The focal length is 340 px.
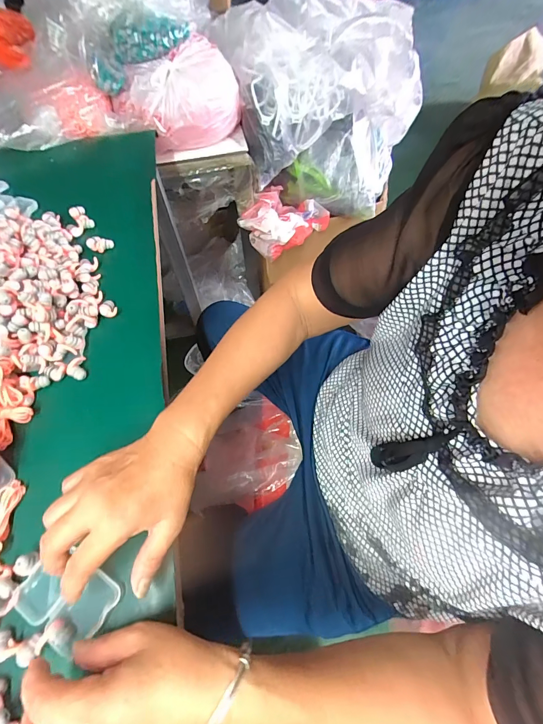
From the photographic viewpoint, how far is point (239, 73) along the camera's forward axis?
710 millimetres

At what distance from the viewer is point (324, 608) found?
0.39m

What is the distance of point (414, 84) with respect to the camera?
86.9cm

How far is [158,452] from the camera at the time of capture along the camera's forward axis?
273 millimetres

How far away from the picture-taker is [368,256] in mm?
292

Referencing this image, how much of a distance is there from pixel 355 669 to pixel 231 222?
149.9cm

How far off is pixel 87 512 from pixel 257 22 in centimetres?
93.5

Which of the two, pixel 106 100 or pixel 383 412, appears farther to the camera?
pixel 106 100

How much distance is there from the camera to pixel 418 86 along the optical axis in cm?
88.4

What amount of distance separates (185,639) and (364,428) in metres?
0.23

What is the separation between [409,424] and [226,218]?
1366 millimetres

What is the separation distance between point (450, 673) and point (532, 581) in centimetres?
10.9

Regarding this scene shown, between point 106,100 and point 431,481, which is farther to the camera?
point 106,100

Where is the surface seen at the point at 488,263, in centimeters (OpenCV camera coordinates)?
(13.0, -5.9, 20.1)

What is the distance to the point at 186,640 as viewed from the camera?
228mm

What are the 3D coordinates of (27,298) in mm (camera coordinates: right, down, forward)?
(-267, -70, 368)

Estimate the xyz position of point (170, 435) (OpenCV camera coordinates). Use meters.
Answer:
(-0.085, 0.062, 0.281)

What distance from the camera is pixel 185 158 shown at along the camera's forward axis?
2.335 feet

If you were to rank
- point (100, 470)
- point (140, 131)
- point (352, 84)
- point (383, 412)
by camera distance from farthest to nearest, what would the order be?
point (352, 84) → point (140, 131) → point (383, 412) → point (100, 470)

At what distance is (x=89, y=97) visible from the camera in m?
0.63

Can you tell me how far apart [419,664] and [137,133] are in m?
0.84

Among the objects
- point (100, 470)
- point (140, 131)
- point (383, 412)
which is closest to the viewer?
point (100, 470)

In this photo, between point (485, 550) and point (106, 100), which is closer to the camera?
point (485, 550)
